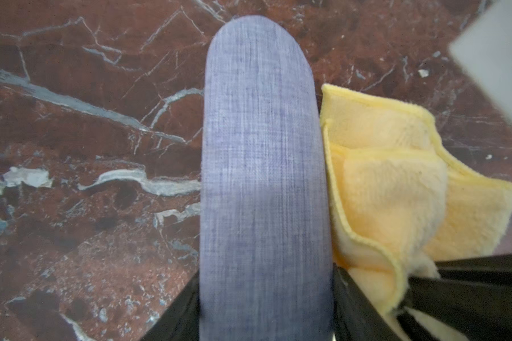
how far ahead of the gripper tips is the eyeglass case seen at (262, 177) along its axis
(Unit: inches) In the pointing direction, the distance still to close between the jaws and the eyeglass case seen at (262, 177) is 0.2 inches.
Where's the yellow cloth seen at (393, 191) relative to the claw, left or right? With the gripper as reference, the yellow cloth seen at (393, 191) sits to the right.
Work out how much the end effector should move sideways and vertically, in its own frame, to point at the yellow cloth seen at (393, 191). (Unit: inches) Aligning the claw with the yellow cloth seen at (393, 191) in the tool frame takes 2.1 inches to the right and 1.6 inches up.
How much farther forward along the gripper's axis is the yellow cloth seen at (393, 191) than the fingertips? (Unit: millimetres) The fingertips would draw even with the yellow cloth seen at (393, 191) after a forward move of 10 millimetres.
